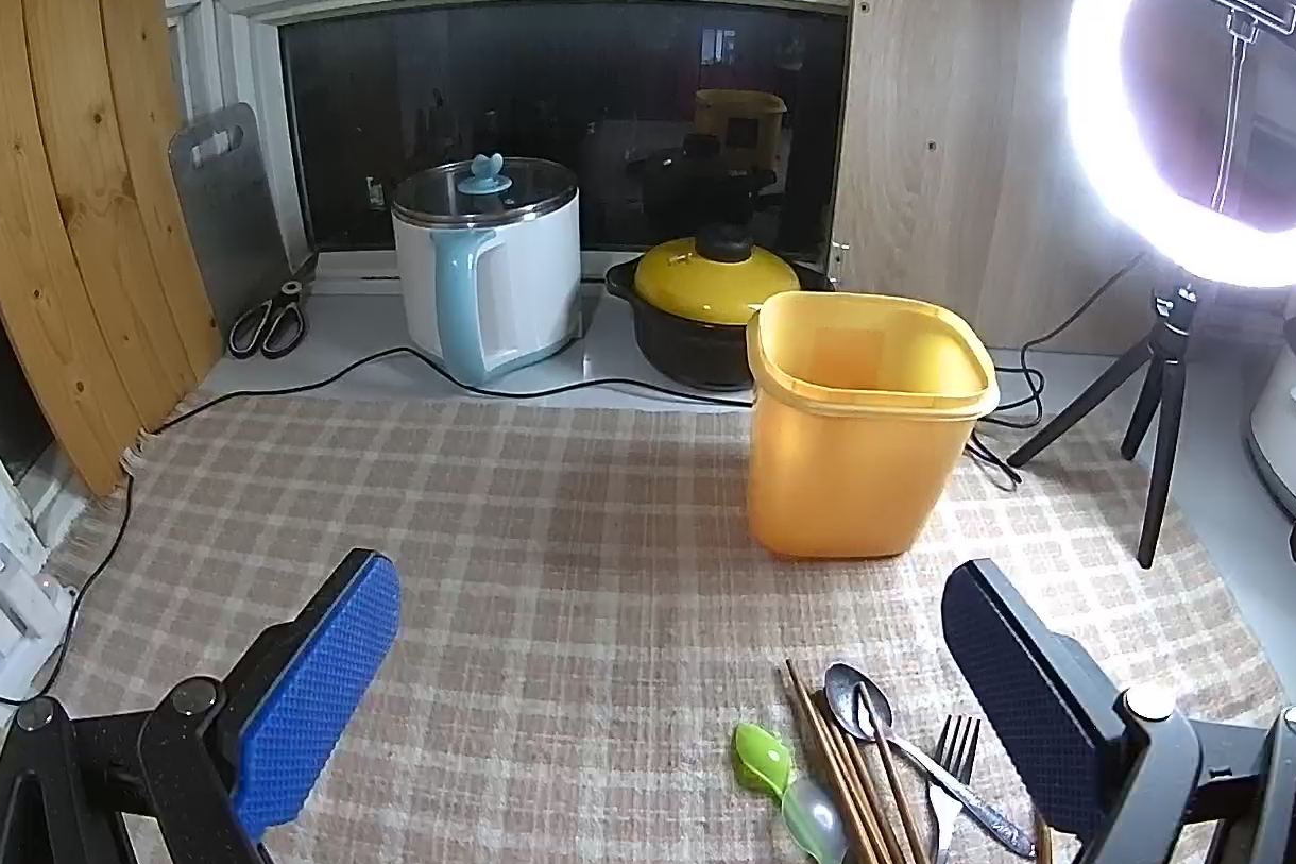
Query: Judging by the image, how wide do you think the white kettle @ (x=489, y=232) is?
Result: It measures about 16 centimetres.
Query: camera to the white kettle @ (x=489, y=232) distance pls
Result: Maybe 48 centimetres.
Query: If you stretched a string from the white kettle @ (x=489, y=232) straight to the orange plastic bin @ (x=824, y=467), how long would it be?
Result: Around 30 centimetres, point to point.
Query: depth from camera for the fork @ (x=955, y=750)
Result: The depth is 29 centimetres.
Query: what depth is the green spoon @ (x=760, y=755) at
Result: Somewhere near 29 centimetres.
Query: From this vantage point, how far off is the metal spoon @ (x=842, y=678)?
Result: Somewhere near 32 centimetres.
